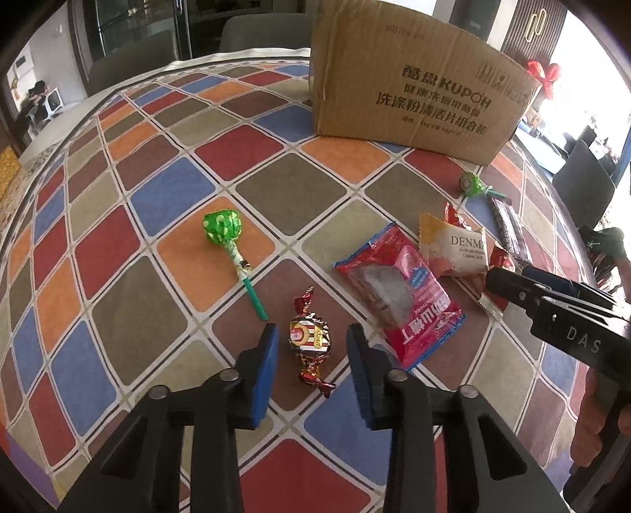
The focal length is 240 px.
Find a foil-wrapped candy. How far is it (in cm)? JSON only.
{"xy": [310, 341], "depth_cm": 11.7}
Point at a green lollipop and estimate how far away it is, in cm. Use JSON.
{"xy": [222, 225], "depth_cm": 13.6}
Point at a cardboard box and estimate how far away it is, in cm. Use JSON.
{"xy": [399, 75], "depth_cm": 14.7}
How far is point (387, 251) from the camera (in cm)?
14.7
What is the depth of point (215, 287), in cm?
14.2
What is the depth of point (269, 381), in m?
0.086
